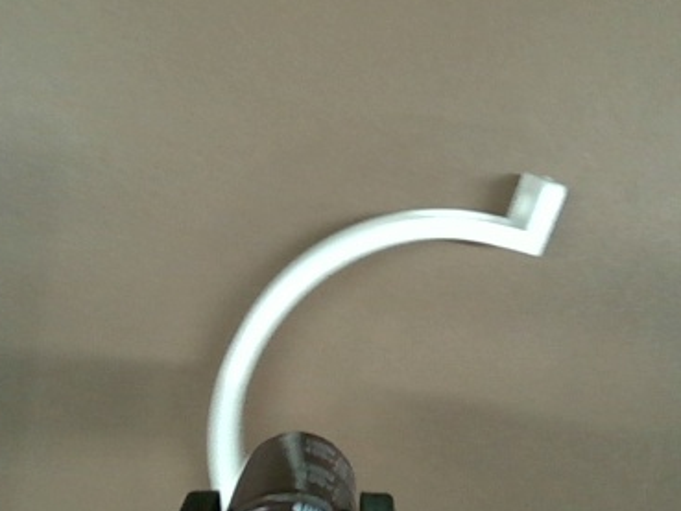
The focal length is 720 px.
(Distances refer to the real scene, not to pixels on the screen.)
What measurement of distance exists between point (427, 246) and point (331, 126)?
54 mm

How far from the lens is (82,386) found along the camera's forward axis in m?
0.26

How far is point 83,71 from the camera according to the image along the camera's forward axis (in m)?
0.25

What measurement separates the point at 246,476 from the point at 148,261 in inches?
4.46

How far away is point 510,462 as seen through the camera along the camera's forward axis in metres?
0.27

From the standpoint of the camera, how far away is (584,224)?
26.1 centimetres

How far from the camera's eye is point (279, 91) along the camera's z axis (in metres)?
0.25

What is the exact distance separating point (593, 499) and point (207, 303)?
165 millimetres

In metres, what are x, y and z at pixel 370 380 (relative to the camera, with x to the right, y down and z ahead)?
(0.011, 0.046, 0.261)

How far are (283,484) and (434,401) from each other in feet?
0.40

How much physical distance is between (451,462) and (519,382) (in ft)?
0.13

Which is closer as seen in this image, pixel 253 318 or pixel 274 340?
pixel 253 318

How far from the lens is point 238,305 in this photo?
256 mm

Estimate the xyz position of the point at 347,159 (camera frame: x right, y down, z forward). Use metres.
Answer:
(0.002, -0.034, 0.254)

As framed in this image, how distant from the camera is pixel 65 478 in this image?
0.844ft

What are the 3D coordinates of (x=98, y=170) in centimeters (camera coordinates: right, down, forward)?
(-8.4, -2.9, 24.9)

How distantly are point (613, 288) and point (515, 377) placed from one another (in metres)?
0.05

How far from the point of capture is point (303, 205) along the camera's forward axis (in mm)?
254

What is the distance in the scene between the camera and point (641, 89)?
259 mm

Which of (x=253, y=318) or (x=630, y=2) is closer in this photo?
(x=253, y=318)
